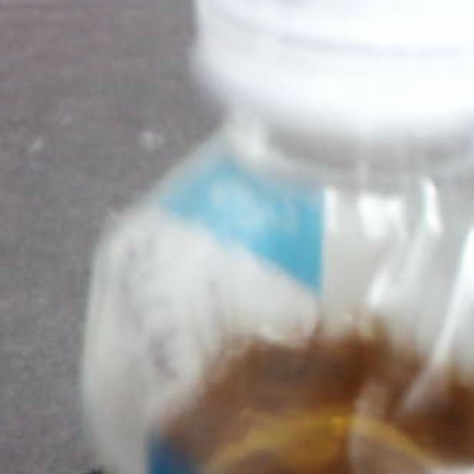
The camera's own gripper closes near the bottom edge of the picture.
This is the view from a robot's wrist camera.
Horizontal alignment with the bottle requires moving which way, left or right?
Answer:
That's right.
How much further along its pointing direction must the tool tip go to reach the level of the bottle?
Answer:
I'd say 8.0 in.
